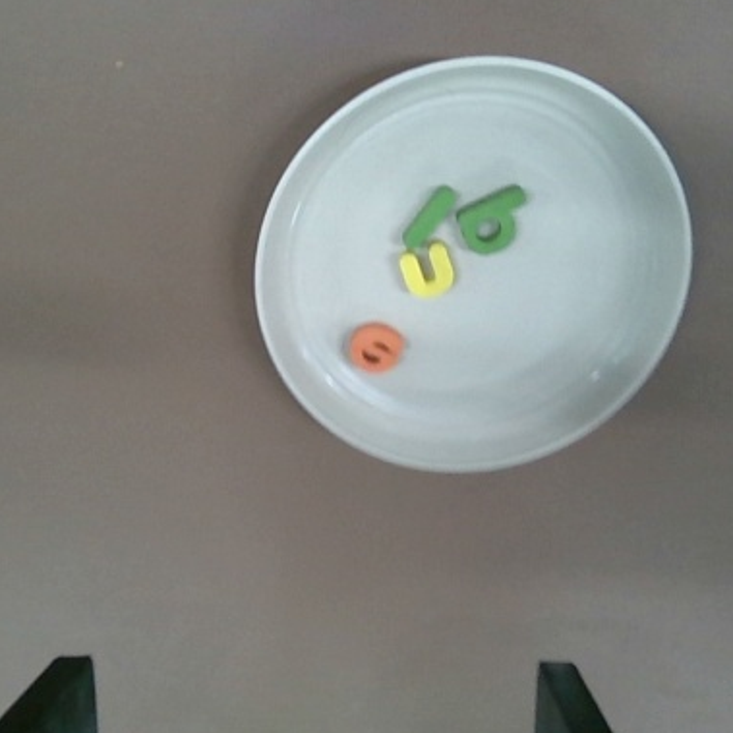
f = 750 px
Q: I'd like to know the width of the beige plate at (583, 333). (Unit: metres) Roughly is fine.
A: About 0.20 metres.
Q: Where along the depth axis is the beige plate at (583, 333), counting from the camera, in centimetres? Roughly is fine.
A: Its depth is about 37 centimetres.
